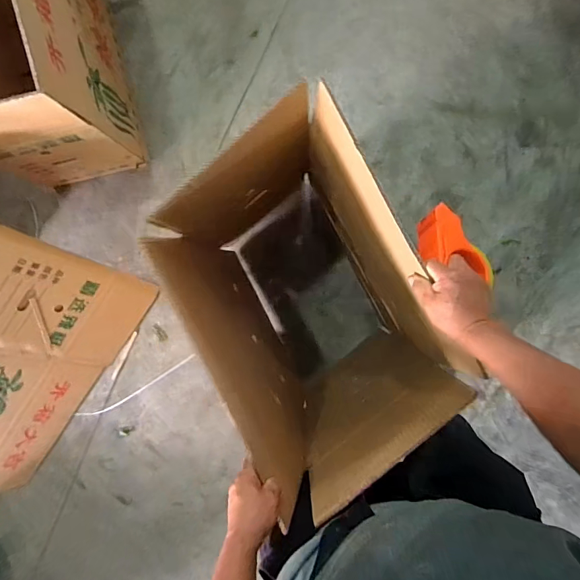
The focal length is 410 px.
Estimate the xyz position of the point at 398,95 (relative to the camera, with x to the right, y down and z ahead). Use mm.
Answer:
(357, -642, 1346)

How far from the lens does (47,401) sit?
127.8cm

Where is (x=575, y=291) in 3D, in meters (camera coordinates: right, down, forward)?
(0.910, 0.005, 1.298)

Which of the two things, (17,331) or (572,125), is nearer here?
(17,331)

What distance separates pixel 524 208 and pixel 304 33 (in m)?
0.892

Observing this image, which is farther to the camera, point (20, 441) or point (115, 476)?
point (115, 476)

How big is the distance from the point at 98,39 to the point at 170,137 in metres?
0.314

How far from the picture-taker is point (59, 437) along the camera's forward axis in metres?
1.391

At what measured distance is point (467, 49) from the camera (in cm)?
132.9

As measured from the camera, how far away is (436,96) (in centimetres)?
129.6

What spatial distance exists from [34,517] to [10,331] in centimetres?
90.3

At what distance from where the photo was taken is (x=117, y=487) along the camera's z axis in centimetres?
141.0

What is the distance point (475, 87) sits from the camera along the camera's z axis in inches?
52.75

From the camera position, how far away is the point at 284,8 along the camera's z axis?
1287 mm

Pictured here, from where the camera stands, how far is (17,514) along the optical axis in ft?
4.917

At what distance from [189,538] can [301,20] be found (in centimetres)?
178.4

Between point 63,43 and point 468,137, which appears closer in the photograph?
point 63,43

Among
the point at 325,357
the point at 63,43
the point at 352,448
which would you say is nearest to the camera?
the point at 352,448

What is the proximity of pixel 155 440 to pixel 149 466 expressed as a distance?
0.332 ft

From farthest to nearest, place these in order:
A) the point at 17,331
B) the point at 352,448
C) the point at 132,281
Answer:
the point at 132,281, the point at 17,331, the point at 352,448

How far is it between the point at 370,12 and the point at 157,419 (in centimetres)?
150.5

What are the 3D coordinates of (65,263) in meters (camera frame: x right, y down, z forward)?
(-0.591, -0.069, 1.075)

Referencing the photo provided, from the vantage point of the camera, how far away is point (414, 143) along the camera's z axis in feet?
4.278
